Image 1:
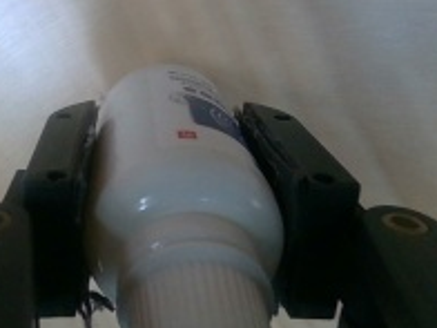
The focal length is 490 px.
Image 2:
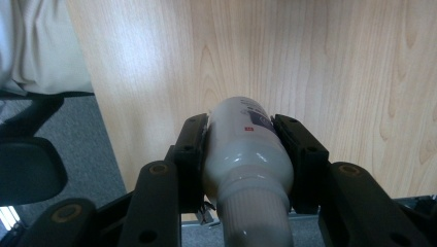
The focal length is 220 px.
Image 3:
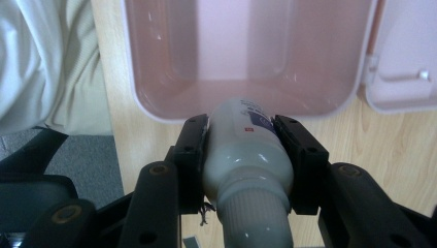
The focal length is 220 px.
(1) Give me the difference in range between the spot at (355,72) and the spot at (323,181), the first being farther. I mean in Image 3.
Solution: 0.084 metres
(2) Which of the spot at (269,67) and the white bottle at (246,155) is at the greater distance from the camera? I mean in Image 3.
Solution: the spot at (269,67)
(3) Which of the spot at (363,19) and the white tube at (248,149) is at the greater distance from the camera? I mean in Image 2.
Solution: the spot at (363,19)
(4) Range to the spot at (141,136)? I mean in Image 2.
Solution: 0.269 metres
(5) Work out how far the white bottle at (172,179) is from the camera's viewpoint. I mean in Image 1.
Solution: 0.072 metres
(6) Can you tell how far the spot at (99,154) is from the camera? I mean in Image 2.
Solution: 0.962 metres
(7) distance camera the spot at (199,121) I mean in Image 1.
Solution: 0.084 metres
